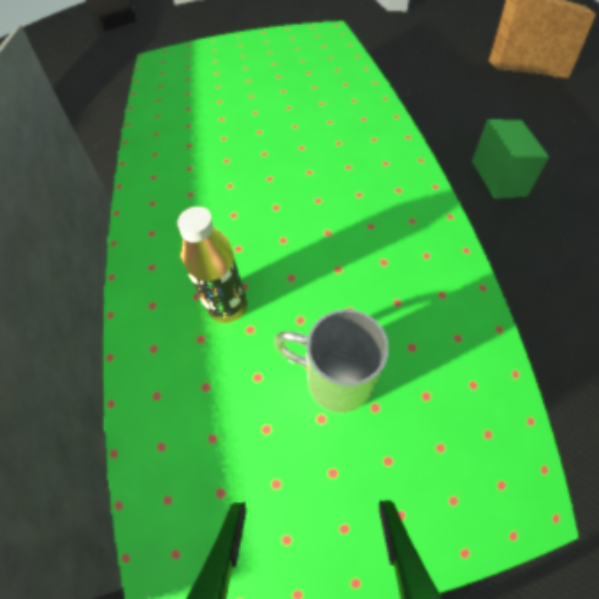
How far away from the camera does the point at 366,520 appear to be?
369 mm

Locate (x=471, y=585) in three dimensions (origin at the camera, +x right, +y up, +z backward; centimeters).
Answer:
(47.0, -75.4, -85.0)

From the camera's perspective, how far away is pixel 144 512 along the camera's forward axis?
37.7 centimetres

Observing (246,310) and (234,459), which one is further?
(246,310)

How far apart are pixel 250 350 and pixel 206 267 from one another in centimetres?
12.5

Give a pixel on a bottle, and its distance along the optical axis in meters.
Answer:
(211, 266), 0.382 meters

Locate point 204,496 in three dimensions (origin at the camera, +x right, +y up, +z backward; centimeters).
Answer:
(-9.9, -20.2, -38.6)

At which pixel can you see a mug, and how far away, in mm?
[339,357], 452 mm

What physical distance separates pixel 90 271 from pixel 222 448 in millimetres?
804

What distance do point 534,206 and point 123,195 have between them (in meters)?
1.522

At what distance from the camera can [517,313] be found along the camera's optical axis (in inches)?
48.86

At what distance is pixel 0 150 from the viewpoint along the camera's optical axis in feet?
2.052

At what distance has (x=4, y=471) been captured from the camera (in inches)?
19.17

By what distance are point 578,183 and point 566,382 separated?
3.299 feet

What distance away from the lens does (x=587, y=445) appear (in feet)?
3.326

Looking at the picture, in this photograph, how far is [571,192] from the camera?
59.90 inches

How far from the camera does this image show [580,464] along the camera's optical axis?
987 millimetres
